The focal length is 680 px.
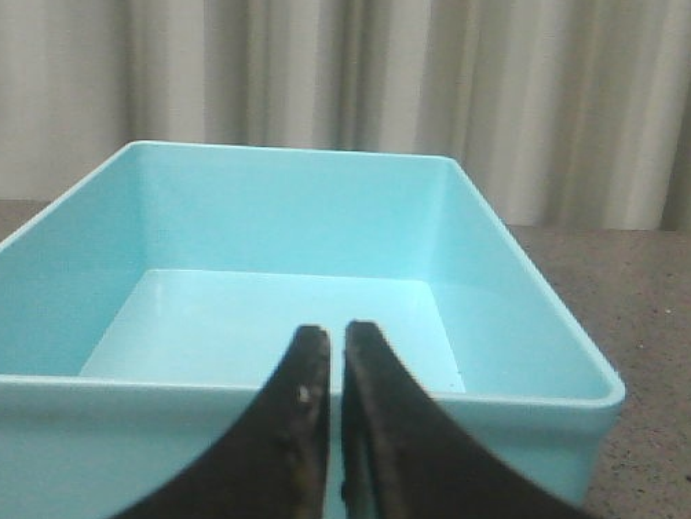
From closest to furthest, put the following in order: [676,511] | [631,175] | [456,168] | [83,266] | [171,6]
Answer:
[676,511], [83,266], [456,168], [171,6], [631,175]

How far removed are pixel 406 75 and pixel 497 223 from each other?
31.9cm

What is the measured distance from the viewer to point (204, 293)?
0.48 metres

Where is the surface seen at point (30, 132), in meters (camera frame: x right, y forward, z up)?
(-0.299, 0.639, 0.121)

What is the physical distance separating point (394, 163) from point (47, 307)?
25.6 cm

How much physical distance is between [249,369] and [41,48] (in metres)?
0.40

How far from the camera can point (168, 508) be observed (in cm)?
5.9

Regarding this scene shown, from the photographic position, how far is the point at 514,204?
0.69 m

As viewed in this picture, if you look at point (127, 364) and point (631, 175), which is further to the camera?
point (631, 175)

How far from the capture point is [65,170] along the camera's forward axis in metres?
0.65

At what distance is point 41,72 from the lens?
615mm

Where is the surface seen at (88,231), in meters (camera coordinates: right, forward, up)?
(-0.150, 0.395, 0.016)

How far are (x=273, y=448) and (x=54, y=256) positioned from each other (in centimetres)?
30.9

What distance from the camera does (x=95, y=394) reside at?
8.23 inches

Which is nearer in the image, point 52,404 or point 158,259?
point 52,404

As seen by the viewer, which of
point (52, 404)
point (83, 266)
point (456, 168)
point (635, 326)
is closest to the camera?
point (52, 404)

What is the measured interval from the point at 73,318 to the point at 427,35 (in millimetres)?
412

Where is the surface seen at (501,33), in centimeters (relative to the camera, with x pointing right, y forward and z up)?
(15.1, 64.8, 21.9)

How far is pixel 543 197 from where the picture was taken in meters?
0.70

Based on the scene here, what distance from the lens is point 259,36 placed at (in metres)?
0.65

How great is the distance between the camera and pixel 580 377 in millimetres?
244

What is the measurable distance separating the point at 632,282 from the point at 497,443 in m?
0.41
